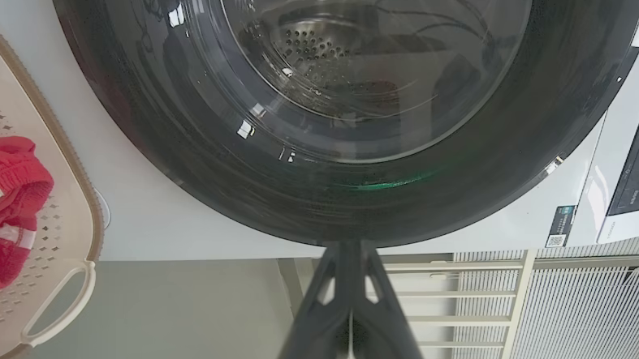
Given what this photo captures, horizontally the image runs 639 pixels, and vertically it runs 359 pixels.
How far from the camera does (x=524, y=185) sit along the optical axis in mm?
389

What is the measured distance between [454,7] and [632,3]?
0.472 feet

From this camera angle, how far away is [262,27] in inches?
17.06

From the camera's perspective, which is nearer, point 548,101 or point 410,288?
point 548,101

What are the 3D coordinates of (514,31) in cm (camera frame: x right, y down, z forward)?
(17.7, -13.5, 35.6)

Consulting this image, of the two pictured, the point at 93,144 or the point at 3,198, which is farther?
the point at 93,144

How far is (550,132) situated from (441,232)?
15.0 centimetres

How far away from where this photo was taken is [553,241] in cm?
48.2

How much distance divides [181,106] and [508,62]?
1.045ft

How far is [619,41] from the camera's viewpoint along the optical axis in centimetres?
31.8

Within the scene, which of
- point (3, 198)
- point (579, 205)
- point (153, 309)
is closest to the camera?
point (3, 198)

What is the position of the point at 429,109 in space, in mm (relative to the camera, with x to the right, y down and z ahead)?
(117, -72, 415)

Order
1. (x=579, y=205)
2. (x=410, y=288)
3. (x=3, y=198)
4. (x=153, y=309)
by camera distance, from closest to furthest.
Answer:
(x=3, y=198) < (x=579, y=205) < (x=153, y=309) < (x=410, y=288)

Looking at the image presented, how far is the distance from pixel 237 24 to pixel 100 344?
0.59m

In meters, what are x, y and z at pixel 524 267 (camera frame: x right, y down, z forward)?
(0.910, 0.388, 1.649)

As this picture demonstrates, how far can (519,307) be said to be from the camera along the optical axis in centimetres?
174.2

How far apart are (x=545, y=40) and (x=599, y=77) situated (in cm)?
5.7

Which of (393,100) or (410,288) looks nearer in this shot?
(393,100)

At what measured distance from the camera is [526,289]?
1710mm

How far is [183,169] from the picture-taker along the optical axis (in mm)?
433

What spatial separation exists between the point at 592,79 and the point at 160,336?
0.90 metres

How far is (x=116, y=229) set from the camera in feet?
1.83

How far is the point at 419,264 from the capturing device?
1784 millimetres
